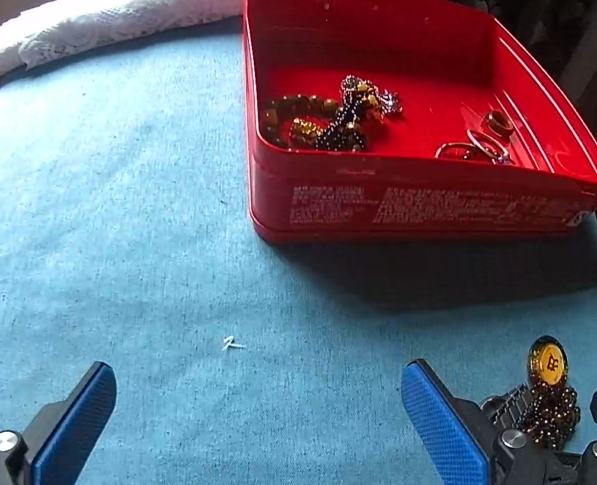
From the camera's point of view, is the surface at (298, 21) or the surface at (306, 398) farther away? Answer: surface at (298, 21)
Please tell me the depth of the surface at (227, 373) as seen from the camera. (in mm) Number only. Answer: 157
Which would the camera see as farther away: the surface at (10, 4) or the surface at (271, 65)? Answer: surface at (10, 4)
